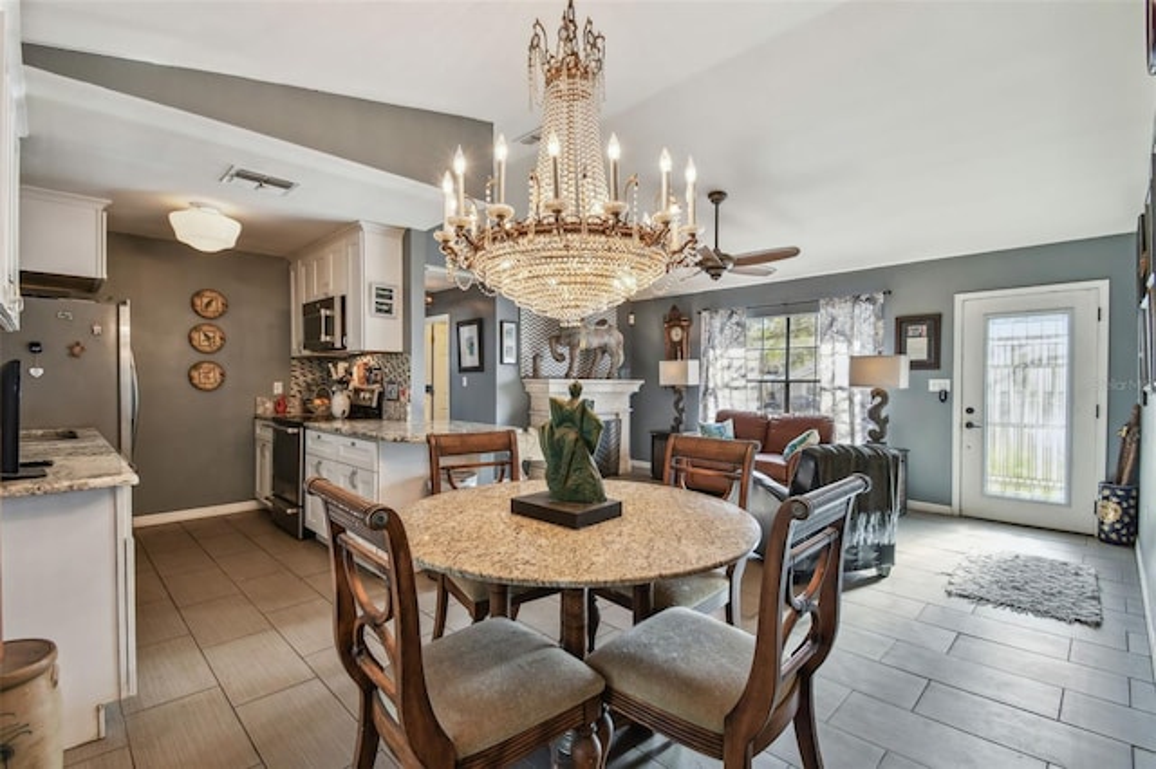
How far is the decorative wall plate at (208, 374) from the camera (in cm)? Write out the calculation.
Edge pixels: (187, 376), (225, 376)
Real size ≈ 33.3 cm
Apparent size = 225 - 187 = 38 px
Focal length ≈ 540 px
Distance from the camera = focal length × real size / apparent size = 540 × 33.3 / 38 = 473.2 cm
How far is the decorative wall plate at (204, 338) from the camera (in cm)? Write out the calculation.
Edge pixels: (187, 338), (226, 338)
Real size ≈ 33.6 cm
Apparent size = 226 - 187 = 39 px
Distance from the camera = focal length × real size / apparent size = 540 × 33.6 / 39 = 465.2 cm
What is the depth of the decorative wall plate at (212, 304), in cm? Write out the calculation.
Edge pixels: (190, 303), (228, 303)
Real size ≈ 32.9 cm
Apparent size = 228 - 190 = 38 px
Distance from the camera = focal length × real size / apparent size = 540 × 32.9 / 38 = 467.5 cm
